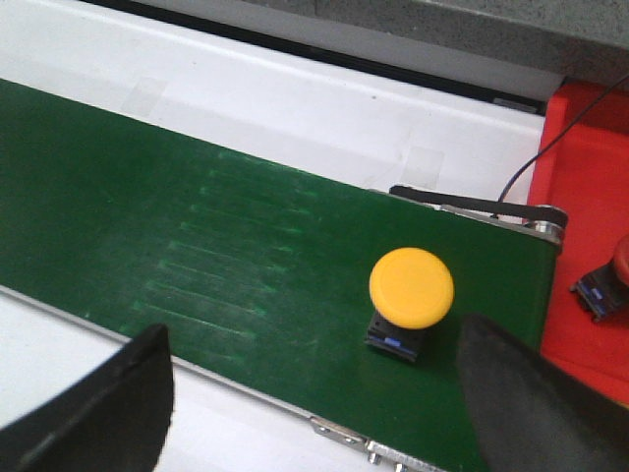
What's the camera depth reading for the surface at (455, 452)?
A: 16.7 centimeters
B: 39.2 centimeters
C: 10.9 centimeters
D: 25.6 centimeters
D: 25.6 centimeters
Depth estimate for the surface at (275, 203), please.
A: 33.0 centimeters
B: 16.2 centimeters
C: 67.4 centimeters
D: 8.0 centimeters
A: 33.0 centimeters
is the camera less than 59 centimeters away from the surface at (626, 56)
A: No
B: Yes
B: Yes
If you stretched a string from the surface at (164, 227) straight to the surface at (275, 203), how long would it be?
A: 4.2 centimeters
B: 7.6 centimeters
B: 7.6 centimeters
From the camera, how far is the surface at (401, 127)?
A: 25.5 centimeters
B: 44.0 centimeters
B: 44.0 centimeters
